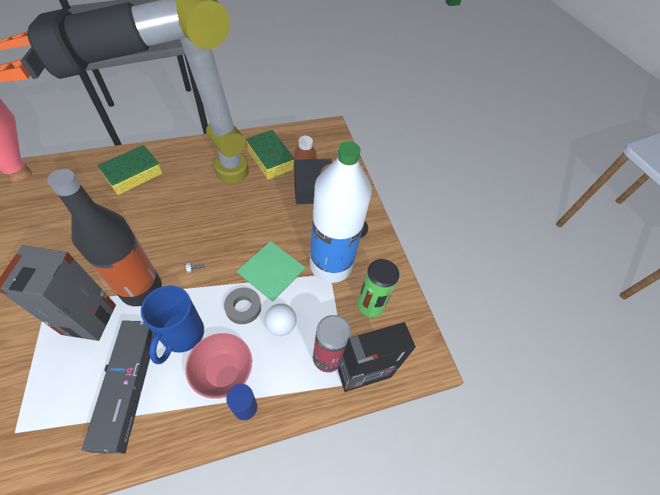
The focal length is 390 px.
the cylinder @ (242, 402) further than 30 centimeters from cam
Reply YES or NO.
YES
the bottle @ (106, 242) further than 70 centimeters from cam
Reply YES or NO.
NO
the ball @ (280, 319) further than 30 centimeters from cam
Reply YES or NO.
YES
